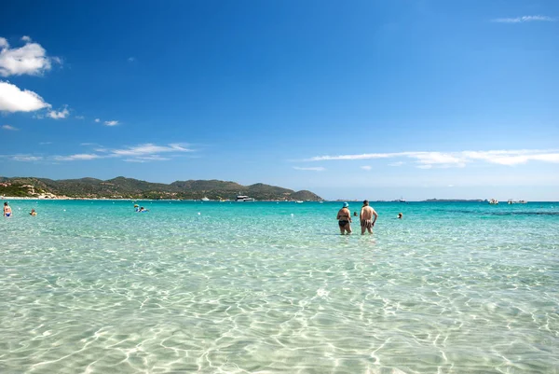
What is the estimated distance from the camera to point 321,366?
5.68 metres

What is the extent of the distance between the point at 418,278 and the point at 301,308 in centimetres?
495

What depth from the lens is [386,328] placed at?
7285mm

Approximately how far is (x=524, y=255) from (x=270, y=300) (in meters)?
13.4

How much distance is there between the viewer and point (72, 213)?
193 ft

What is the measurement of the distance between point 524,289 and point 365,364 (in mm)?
7058

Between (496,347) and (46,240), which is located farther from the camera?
(46,240)

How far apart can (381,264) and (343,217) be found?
11.4 metres

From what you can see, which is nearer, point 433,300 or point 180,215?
point 433,300

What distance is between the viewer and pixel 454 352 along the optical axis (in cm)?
615

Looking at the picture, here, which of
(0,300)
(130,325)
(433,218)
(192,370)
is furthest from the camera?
(433,218)

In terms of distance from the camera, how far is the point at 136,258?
15633 mm

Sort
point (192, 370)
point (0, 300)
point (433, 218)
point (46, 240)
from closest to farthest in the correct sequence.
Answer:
1. point (192, 370)
2. point (0, 300)
3. point (46, 240)
4. point (433, 218)

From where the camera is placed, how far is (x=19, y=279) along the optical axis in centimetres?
1138

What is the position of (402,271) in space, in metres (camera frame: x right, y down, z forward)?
(4.06, 2.81, 12.87)

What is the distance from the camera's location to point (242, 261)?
14.9 m

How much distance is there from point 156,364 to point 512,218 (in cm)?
5488

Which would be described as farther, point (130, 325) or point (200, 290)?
point (200, 290)

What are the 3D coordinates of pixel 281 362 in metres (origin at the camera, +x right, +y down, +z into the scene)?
(0.03, 2.62, 5.82)

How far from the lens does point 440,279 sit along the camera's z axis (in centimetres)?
1172

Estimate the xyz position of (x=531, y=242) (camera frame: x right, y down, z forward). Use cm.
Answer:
(1452, 317, 2239)

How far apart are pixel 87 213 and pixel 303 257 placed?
52.9m

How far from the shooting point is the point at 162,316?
8.00 metres
